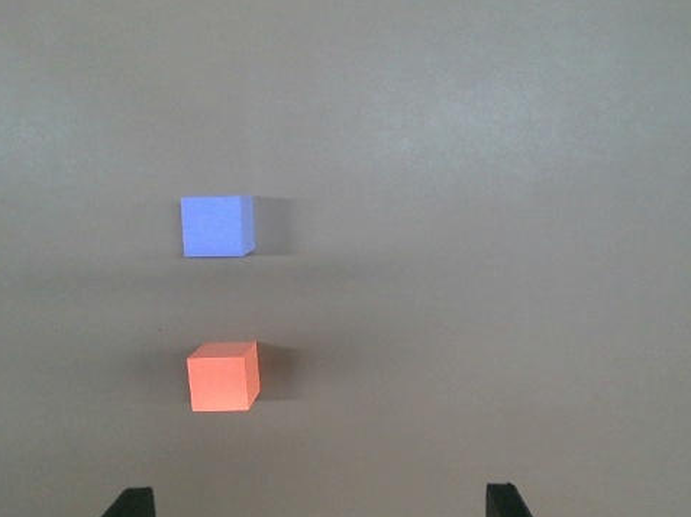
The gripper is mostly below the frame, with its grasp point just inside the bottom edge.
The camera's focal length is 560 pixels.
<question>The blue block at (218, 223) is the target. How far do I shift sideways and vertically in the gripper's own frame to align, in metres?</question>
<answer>0.126 m to the left and 0.080 m up</answer>
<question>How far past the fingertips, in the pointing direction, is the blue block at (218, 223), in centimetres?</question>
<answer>approx. 41.3 cm</answer>
